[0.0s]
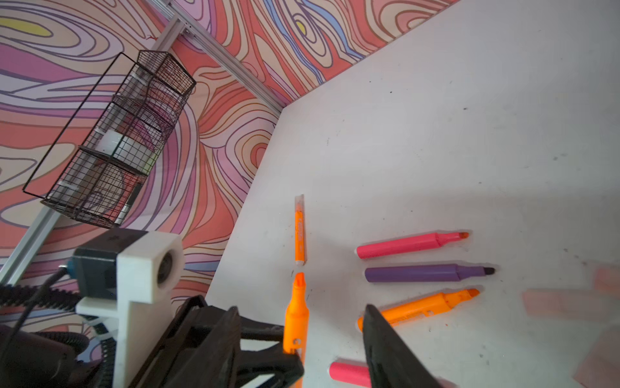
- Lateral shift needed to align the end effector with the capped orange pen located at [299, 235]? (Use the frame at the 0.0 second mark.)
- 0.008 metres right.
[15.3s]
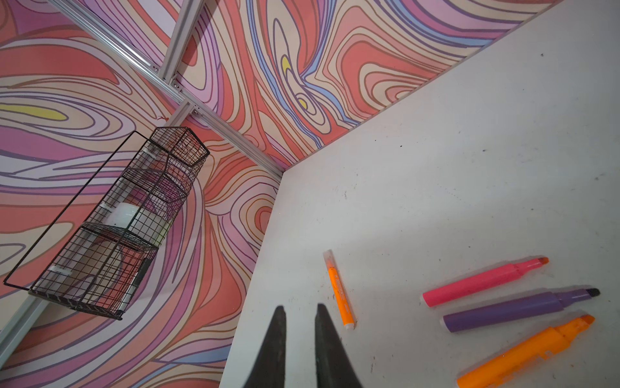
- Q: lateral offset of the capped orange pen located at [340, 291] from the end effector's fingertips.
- 0.073 metres right.
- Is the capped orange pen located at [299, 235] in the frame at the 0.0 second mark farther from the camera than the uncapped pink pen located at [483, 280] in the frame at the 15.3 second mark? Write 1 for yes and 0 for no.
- 1
